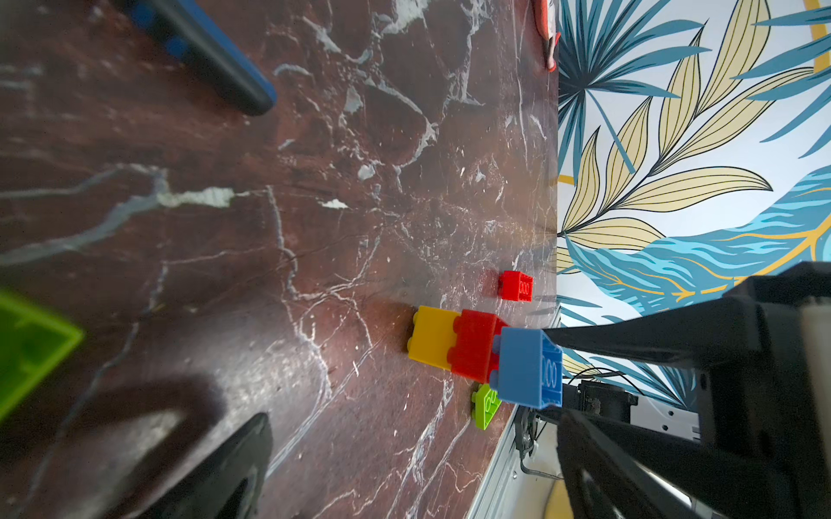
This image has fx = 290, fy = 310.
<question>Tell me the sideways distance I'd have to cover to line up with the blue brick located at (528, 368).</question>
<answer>I'd say 0.051m right.</answer>
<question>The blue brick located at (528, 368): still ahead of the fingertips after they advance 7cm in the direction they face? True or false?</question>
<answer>false</answer>
